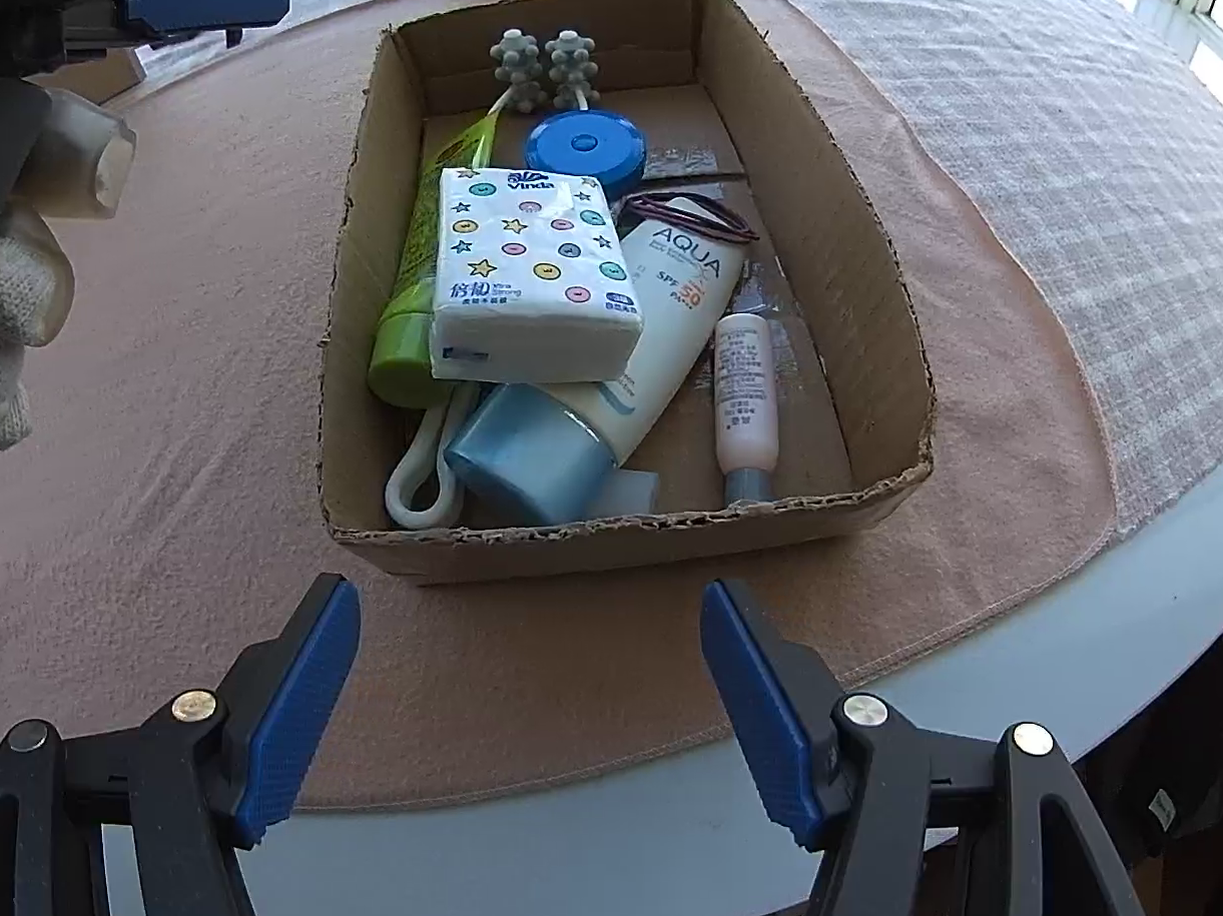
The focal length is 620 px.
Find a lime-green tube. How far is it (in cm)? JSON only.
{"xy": [399, 372], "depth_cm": 18.6}
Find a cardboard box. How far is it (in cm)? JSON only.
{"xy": [687, 65], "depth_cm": 28.3}
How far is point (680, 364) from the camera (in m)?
0.20
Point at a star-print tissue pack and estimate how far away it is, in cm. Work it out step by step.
Location: (532, 277)
Opposite edges: (437, 273), (628, 280)
Apparent span = sqrt((628 - 437)**2 + (280 - 273)**2) = 191 px
Real span ~ 5.1 cm
Depth = focal length * real span / apparent span = 620 * 5.1 / 191 = 16.6 cm
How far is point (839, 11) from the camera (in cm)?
33.6
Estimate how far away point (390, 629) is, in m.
0.20
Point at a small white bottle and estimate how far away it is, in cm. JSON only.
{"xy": [743, 345], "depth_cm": 19.6}
